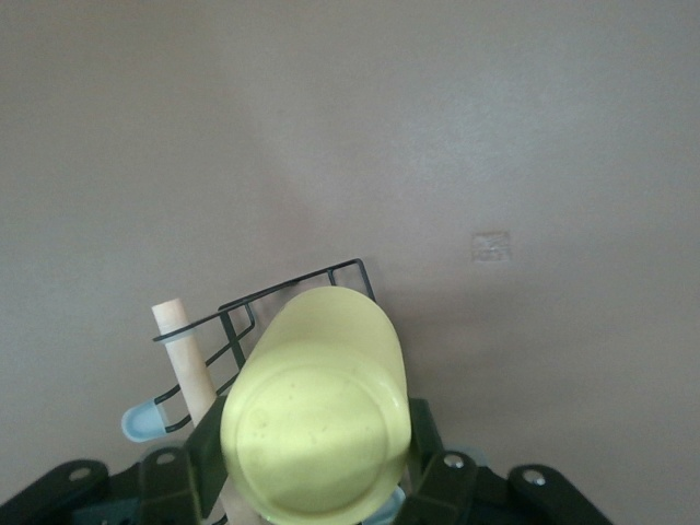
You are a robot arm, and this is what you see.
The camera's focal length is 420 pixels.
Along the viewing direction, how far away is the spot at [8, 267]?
roughly 404 millimetres
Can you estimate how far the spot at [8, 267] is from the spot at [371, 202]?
roughly 357 millimetres
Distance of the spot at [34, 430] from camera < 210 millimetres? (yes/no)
no
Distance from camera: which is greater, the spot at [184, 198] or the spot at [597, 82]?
the spot at [184, 198]
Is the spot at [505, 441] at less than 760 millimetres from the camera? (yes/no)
yes
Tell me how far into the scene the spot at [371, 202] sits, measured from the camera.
roughly 343 millimetres
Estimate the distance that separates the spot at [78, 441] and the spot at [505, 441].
roughly 398 millimetres
